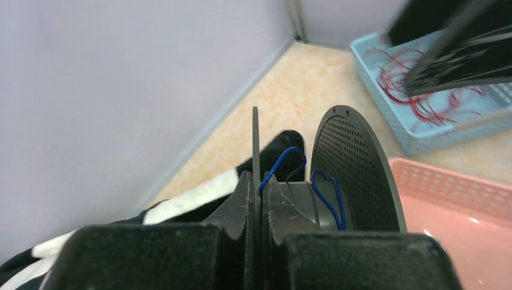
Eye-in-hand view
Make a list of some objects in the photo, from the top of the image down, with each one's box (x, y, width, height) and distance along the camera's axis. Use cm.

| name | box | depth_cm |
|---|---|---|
| light blue plastic basket | [351, 31, 161, 124] | 48.3 |
| pink plastic bin | [389, 158, 123, 132] | 40.2 |

